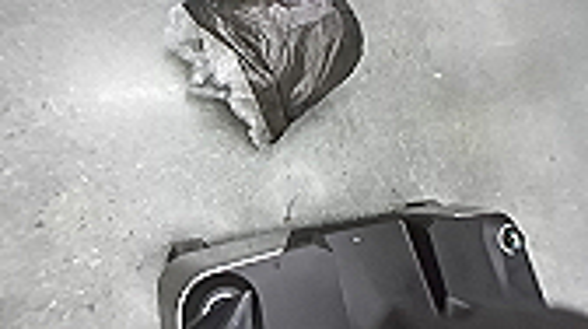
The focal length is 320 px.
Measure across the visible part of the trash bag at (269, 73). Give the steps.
Physical size ≈ 34.8 cm
Edge pixels: (194, 73), (351, 73)
Size in pixels = 351 − 194 = 157 px
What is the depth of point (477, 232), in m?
0.600
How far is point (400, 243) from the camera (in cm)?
59.0
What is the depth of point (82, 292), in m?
0.599
